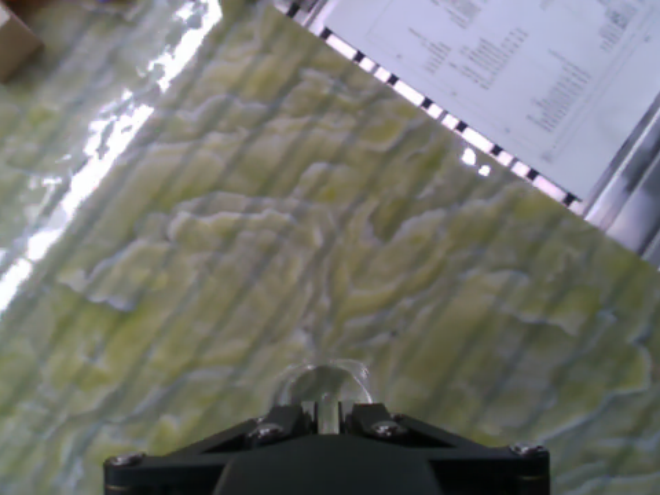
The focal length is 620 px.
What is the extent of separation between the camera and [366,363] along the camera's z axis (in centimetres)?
56.9

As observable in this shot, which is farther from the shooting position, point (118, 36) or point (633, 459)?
point (118, 36)

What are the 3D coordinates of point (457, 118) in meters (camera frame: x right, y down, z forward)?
(0.120, -0.121, 0.583)

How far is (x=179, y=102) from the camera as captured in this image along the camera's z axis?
23.81 inches

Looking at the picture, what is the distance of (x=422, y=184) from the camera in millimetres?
580

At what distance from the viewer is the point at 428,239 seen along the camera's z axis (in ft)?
1.89

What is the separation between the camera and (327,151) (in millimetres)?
590

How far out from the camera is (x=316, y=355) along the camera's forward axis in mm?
573

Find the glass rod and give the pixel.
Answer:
[329,388]

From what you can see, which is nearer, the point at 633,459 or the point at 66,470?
the point at 633,459

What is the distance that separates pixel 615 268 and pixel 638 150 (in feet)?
0.37

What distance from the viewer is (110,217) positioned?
60.0 centimetres

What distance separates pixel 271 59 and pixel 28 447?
0.43m

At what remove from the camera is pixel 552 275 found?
22.21 inches

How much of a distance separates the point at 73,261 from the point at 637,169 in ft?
1.75

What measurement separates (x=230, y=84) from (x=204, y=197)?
4.44 inches

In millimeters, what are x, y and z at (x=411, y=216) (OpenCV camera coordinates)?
(77, -29, 578)
